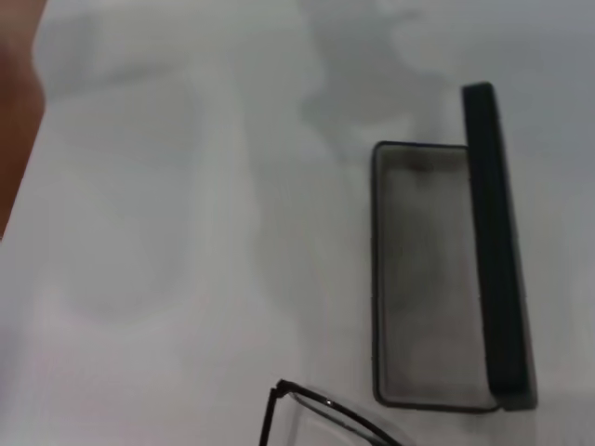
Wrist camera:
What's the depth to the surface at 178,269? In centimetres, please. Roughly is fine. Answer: Roughly 32 cm.
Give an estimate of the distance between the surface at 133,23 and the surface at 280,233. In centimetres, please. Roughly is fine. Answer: 19 cm
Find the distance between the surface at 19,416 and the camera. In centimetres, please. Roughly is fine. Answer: 29 cm.
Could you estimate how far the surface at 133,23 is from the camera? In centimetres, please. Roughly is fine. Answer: I'd say 39 cm.
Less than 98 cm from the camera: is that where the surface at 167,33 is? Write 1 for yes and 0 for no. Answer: 1
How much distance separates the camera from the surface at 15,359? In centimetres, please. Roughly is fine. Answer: I'd say 30 cm.
